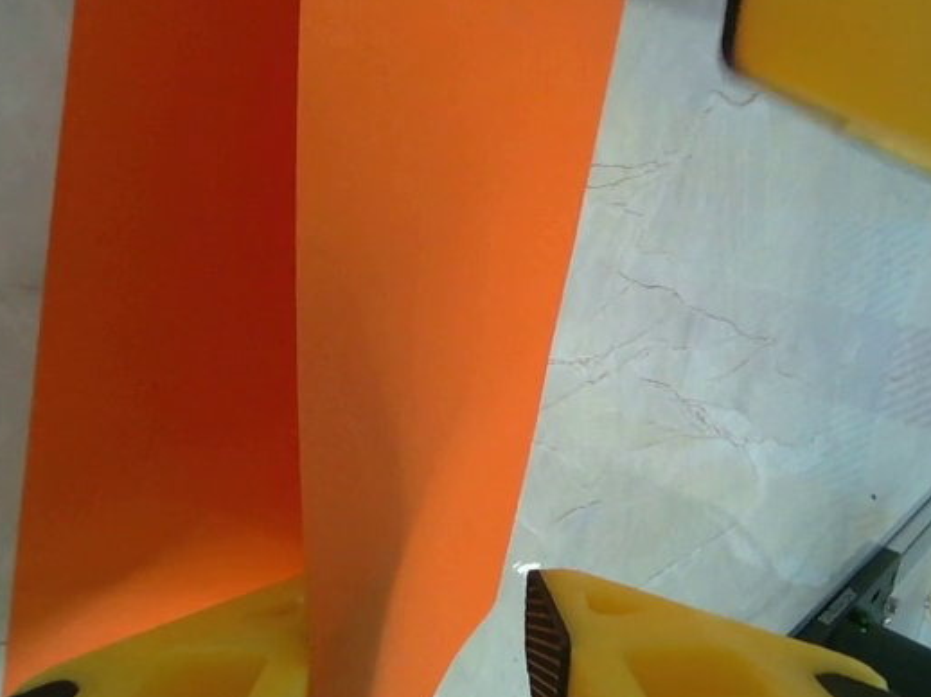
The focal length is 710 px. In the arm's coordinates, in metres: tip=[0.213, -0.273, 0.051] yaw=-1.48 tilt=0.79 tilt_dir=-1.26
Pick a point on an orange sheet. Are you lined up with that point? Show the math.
Orange sheet: pixel (162, 487)
Where the gripper would land, going straight down: (301, 512)
Offset right in the picture ≈ -0.021 m
Offset up in the picture ≈ 0.012 m
Picture right, in the arm's axes = (cos(yaw), sin(yaw)) = (cos(-1.48), sin(-1.48)) = (0.091, -0.996)
Picture up, in the arm's axes = (-sin(yaw), cos(yaw)) = (0.996, 0.091)
Move = offset right × picture right + offset up × picture up = -0.021 × (0.091, -0.996) + 0.012 × (0.996, 0.091) = (0.010, 0.022) m
Goal = tip + move = (0.213, -0.273) + (0.010, 0.022) = (0.223, -0.251) m
Length of the move = √(0.010² + 0.022²) = 0.024 m
Lined up (within 0.02 m)? 0.024 ≥ 0.02, so no
